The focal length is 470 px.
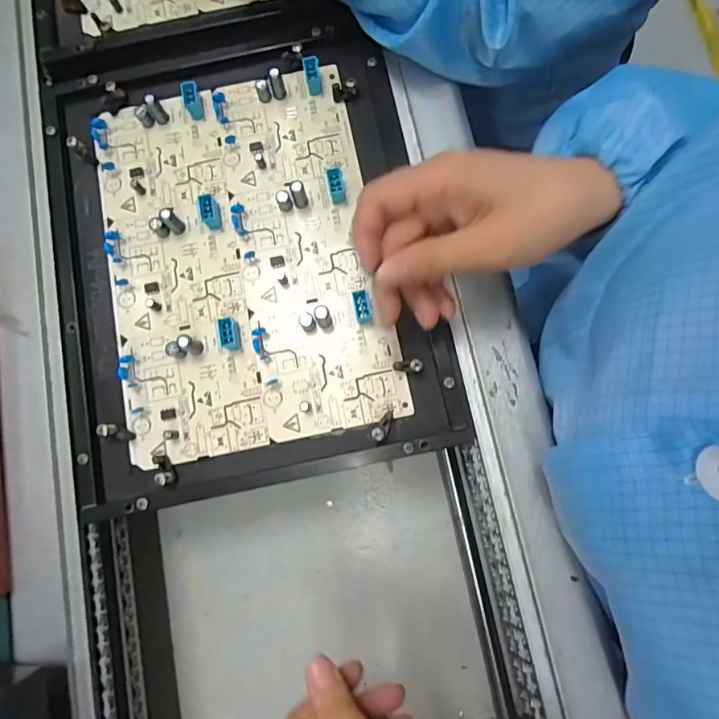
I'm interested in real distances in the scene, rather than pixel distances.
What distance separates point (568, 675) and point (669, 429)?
0.586ft

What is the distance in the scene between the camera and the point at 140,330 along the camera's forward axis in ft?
1.065

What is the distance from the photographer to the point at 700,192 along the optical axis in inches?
8.22

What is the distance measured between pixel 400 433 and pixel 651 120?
212mm

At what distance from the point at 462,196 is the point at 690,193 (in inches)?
3.96

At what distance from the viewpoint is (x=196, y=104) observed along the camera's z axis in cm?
34.1

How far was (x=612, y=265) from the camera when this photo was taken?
0.805 ft

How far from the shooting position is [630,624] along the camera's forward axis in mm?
180

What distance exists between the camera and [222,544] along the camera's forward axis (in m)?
0.396

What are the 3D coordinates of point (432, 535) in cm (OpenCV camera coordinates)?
(6.1, 14.7, 39.2)

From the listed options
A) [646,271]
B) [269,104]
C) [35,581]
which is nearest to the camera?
[646,271]

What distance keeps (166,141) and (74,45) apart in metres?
0.113

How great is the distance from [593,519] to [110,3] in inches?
18.78

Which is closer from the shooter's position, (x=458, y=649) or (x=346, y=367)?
(x=346, y=367)

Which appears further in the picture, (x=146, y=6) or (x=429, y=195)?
(x=146, y=6)

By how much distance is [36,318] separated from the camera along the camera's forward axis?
12.56 inches

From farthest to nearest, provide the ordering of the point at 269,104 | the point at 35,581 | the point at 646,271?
1. the point at 269,104
2. the point at 35,581
3. the point at 646,271

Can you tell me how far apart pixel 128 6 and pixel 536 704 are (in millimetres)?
570

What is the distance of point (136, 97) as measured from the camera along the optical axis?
35.4 cm

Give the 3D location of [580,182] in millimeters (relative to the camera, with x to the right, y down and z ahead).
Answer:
(108, -87, 230)

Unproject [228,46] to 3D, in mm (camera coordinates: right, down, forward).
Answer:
(-98, -236, 353)

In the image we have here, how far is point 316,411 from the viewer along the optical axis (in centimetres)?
31.3
